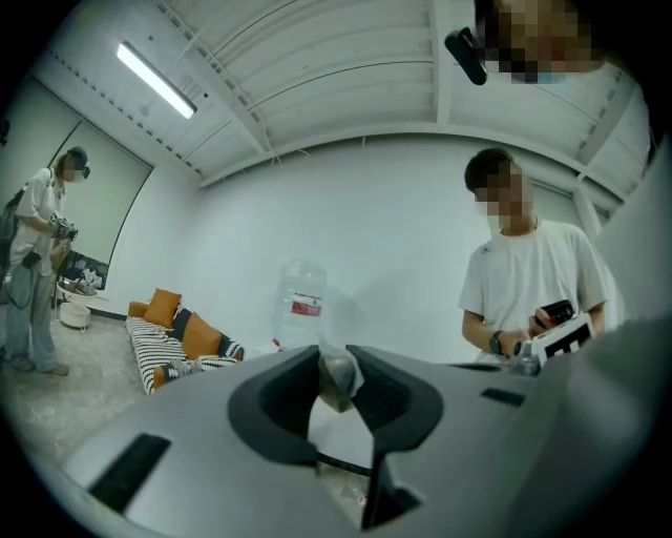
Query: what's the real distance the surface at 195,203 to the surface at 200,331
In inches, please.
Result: roughly 101.2in
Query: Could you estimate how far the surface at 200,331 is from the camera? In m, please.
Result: Roughly 1.055m from the viewpoint.
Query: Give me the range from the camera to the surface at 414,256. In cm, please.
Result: 92.7cm from the camera.
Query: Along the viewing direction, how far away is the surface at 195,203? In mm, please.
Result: 2244mm or so.
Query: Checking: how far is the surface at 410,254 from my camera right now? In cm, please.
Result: I'd estimate 93.9cm.
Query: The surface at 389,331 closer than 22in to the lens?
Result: No
